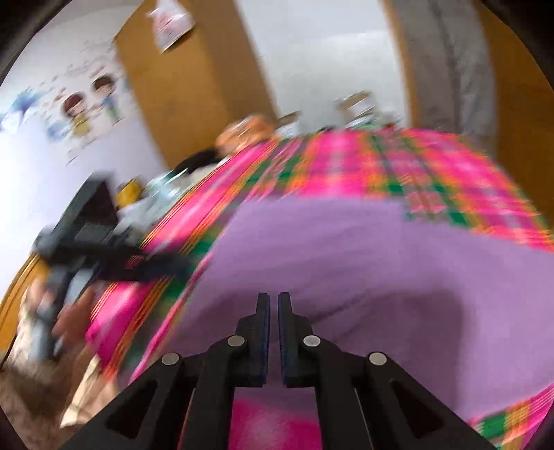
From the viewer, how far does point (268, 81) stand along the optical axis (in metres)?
1.238

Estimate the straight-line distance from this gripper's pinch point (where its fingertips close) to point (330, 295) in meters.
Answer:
0.041

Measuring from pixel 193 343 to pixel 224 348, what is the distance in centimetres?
12.2

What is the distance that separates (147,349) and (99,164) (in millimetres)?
1526

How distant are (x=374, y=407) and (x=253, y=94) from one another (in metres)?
1.499

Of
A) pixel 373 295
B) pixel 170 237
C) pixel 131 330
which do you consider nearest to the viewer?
pixel 373 295

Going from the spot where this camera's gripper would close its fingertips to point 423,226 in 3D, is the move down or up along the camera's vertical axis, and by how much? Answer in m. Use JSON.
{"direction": "up", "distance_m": 0.056}

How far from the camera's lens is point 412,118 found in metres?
0.977

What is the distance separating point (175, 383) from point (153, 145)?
182.7 cm

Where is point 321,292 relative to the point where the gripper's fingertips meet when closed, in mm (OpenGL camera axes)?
(33, 0, -21)

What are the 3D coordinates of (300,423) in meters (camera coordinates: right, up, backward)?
(0.017, -0.123, -0.105)

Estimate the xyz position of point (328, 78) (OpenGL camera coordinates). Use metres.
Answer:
(0.351, 1.091, -1.063)

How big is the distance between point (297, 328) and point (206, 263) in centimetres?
21.4

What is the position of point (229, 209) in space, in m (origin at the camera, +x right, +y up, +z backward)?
(-0.080, 0.060, -0.368)

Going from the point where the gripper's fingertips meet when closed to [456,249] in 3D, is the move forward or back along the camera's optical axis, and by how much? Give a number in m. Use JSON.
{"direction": "forward", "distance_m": 0.031}

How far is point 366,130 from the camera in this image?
525 mm

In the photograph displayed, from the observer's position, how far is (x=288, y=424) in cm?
10.6

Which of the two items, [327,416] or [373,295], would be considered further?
[373,295]

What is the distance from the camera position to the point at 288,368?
0.201 feet

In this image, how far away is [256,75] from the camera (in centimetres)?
111.9

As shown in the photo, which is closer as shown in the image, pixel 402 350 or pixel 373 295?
pixel 402 350

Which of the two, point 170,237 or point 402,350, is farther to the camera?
point 170,237

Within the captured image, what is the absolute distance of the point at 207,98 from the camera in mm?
941

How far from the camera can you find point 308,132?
1.421 m

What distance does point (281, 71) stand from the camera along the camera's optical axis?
114.3 centimetres

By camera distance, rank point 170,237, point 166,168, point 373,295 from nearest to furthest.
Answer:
1. point 373,295
2. point 170,237
3. point 166,168

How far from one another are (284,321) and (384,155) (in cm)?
41.7
